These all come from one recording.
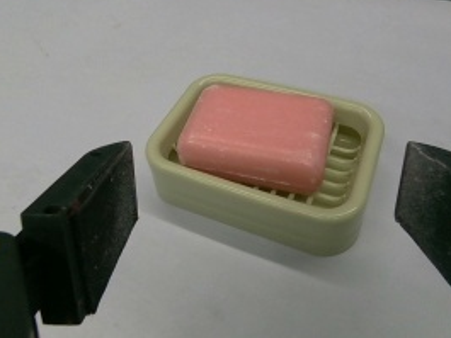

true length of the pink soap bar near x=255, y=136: 74 mm
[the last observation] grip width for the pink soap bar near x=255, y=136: 53 mm
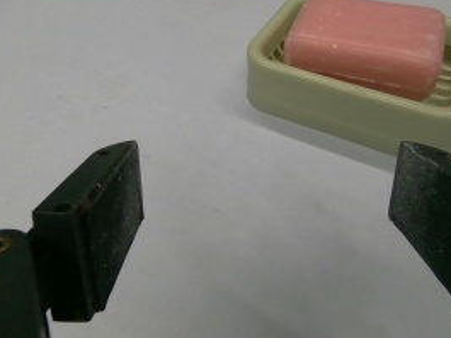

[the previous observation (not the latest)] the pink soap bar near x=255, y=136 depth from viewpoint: 187 mm
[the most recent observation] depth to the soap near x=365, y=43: 181 mm
